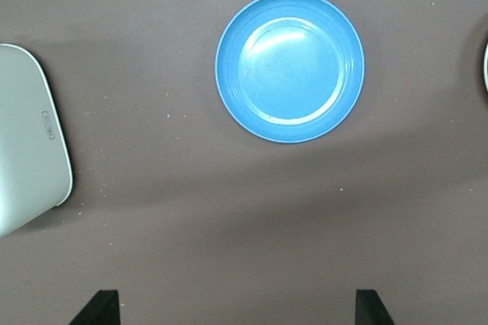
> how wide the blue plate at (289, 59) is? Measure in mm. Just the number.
199
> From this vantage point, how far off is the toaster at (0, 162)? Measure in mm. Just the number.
422
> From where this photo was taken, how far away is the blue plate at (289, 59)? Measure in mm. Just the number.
545
